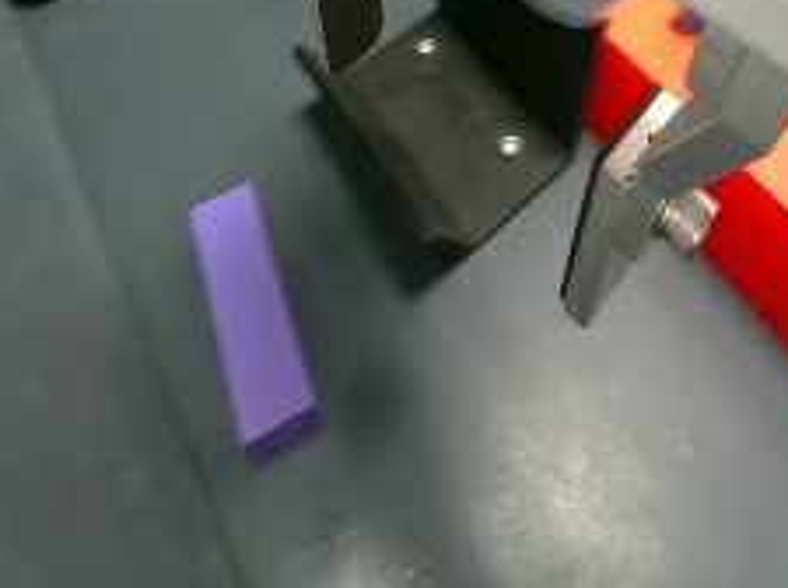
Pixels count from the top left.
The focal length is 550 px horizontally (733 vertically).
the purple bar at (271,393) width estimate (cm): 3.2
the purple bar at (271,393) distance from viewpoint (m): 0.230
